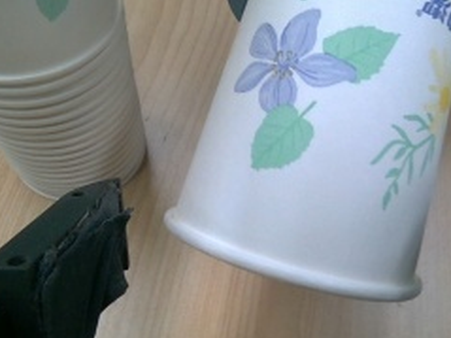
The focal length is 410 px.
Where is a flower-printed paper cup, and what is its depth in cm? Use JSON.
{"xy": [302, 204], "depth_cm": 8.9}
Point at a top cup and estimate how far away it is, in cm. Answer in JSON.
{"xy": [8, 21], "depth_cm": 12.2}
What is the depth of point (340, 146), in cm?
8.8
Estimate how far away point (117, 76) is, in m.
0.17
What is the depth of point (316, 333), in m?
0.20
